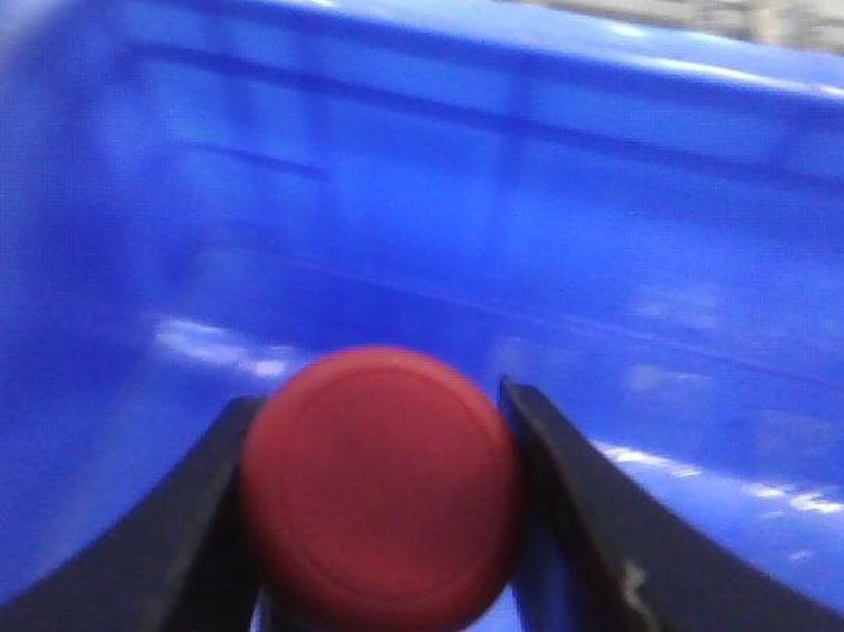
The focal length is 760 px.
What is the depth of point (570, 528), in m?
0.080
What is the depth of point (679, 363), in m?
0.314
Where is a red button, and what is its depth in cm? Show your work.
Location: (382, 477)
Edge pixels: (242, 489), (522, 489)
Span in pixels = 522 - 242 = 280 px
Actual span ≈ 3.5 cm
Distance from the camera = focal length × actual span / span in pixels = 760 × 3.5 / 280 = 9.5 cm
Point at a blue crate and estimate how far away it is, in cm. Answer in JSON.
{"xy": [203, 168], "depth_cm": 30.1}
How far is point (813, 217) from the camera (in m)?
0.224
